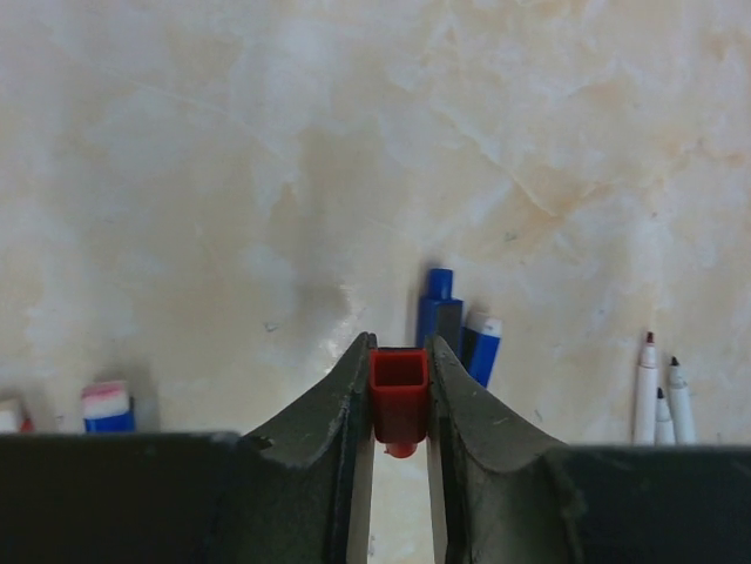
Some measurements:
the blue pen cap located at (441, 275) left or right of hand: right
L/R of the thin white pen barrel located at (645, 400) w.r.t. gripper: right
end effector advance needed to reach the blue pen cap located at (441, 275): 3.8 cm
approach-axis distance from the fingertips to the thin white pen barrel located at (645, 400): 3.7 cm
